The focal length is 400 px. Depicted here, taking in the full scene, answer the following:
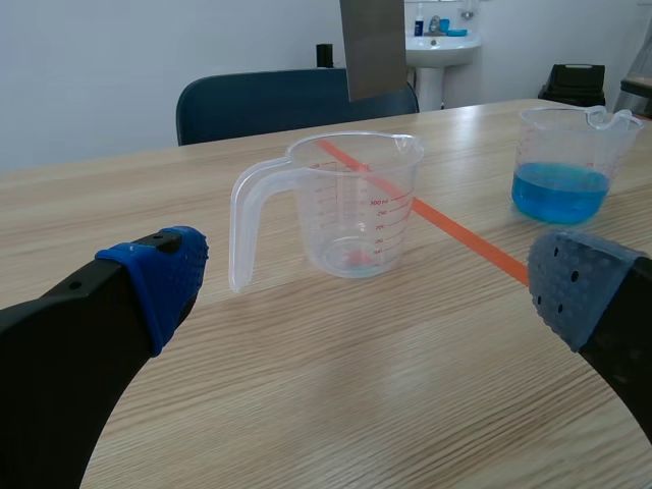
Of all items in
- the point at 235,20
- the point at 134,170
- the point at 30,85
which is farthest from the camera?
the point at 235,20

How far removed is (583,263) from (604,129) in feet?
0.97

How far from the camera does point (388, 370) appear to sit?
22.0 centimetres

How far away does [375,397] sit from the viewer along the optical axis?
204mm

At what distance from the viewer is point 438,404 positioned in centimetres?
20.0

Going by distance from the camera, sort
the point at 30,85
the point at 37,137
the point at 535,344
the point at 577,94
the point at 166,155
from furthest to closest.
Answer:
the point at 577,94, the point at 37,137, the point at 30,85, the point at 166,155, the point at 535,344

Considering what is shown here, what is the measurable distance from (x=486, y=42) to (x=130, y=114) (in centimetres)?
195.1

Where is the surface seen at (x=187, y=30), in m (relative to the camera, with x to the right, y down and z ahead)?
(-0.459, -0.720, 1.288)

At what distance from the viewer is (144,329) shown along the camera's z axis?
0.09 m

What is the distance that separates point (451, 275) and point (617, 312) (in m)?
0.22

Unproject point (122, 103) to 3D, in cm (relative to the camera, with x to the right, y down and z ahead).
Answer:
(-62.1, -44.6, 119.3)

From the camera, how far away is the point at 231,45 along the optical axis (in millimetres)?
1466

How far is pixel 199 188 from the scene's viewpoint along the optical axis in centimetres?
45.2

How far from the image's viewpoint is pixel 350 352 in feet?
0.76

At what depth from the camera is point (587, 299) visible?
8.6 cm

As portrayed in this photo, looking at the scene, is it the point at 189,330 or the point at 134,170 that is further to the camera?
the point at 134,170

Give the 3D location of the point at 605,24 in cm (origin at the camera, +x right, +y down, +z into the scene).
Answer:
(154.4, -127.1, 222.1)

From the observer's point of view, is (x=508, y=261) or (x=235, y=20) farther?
(x=235, y=20)

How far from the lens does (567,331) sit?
0.308ft

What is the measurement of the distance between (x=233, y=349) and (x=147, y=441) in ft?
0.21

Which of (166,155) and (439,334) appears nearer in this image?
(439,334)

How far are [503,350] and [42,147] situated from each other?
4.554 feet

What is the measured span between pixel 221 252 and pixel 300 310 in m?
0.10
